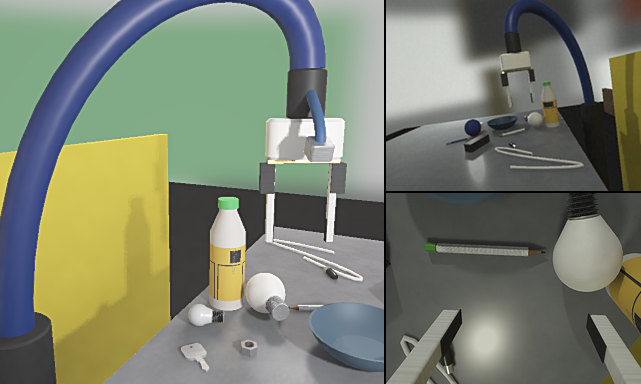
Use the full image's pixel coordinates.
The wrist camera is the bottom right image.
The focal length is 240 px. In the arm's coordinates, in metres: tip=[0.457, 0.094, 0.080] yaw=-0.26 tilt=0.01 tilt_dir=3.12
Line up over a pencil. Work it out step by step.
Pencil: at (480, 249)
Spot straight below the gripper: (526, 272)
Gap right in the picture ≈ -0.044 m
Gap up in the picture ≈ 0.023 m
Picture right, in the arm's axes = (cos(yaw), sin(yaw)) = (cos(-0.26), sin(-0.26)) = (0.966, -0.257)
Picture up, in the arm's axes = (-sin(yaw), cos(yaw)) = (0.257, 0.966)
Move = gap right × picture right + gap up × picture up = -0.044 × (0.966, -0.257) + 0.023 × (0.257, 0.966) = (-0.037, 0.034) m
New position = tip + move = (0.457, 0.094) + (-0.037, 0.034) = (0.420, 0.128) m
Distance to move = √((-0.037)² + 0.034²) = 0.050 m
Lined up before the move (within 0.02 m)? 0.050 ≥ 0.02, so no
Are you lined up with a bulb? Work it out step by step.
Bulb: at (586, 245)
Spot straight below the gripper: (526, 272)
Gap right in the picture ≈ 0.045 m
Gap up in the picture ≈ 0.039 m
Picture right, in the arm's axes = (cos(yaw), sin(yaw)) = (cos(-0.26), sin(-0.26)) = (0.966, -0.257)
Picture up, in the arm's axes = (-sin(yaw), cos(yaw)) = (0.257, 0.966)
Move = gap right × picture right + gap up × picture up = 0.045 × (0.966, -0.257) + 0.039 × (0.257, 0.966) = (0.053, 0.026) m
New position = tip + move = (0.457, 0.094) + (0.053, 0.026) = (0.510, 0.120) m
Distance to move = √(0.053² + 0.026²) = 0.059 m
Lined up (within 0.02 m)? 0.059 ≥ 0.02, so no
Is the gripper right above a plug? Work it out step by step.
Plug: at (447, 362)
Spot straight below the gripper: (526, 272)
Gap right in the picture ≈ -0.085 m
Gap up in the picture ≈ -0.104 m
Picture right, in the arm's axes = (cos(yaw), sin(yaw)) = (cos(-0.26), sin(-0.26)) = (0.966, -0.257)
Picture up, in the arm's axes = (-sin(yaw), cos(yaw)) = (0.257, 0.966)
Move = gap right × picture right + gap up × picture up = -0.085 × (0.966, -0.257) + (-0.104) × (0.257, 0.966) = (-0.109, -0.079) m
New position = tip + move = (0.457, 0.094) + (-0.109, -0.079) = (0.348, 0.015) m
Distance to move = √((-0.109)² + (-0.079)²) = 0.135 m
Lined up (within 0.02 m)? 0.135 ≥ 0.02, so no
